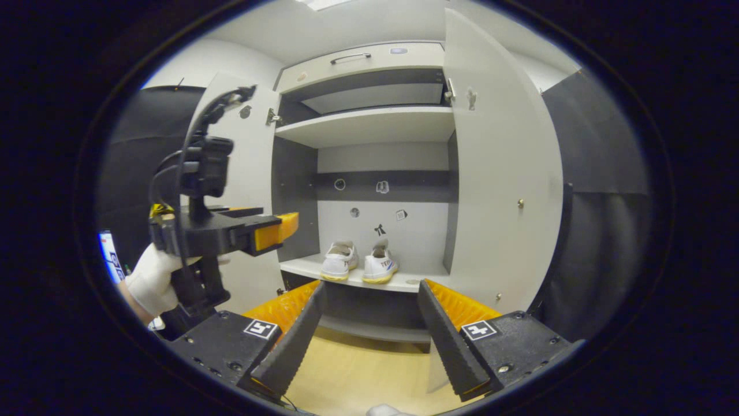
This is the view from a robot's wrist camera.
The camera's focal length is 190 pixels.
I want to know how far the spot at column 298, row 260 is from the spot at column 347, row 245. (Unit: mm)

191 mm.

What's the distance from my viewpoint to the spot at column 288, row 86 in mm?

396 mm.

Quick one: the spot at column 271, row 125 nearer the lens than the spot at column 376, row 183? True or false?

True.

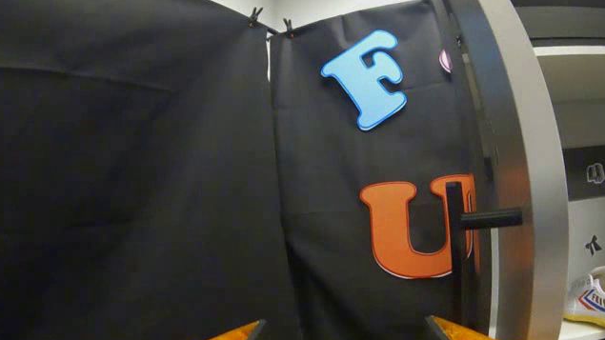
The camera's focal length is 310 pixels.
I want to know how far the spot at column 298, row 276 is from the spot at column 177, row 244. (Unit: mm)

429 mm.

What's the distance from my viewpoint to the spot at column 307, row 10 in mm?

1363 mm.

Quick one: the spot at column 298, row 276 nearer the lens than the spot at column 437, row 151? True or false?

False.

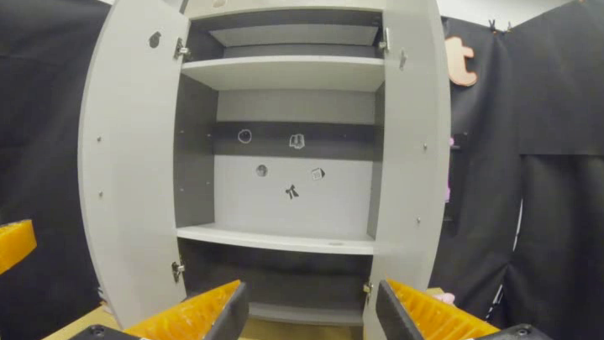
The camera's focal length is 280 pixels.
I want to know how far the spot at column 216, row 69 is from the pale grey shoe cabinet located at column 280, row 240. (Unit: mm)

481 mm.

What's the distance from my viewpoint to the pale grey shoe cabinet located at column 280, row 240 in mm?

588 mm.

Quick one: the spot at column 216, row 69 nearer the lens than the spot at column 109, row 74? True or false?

False.

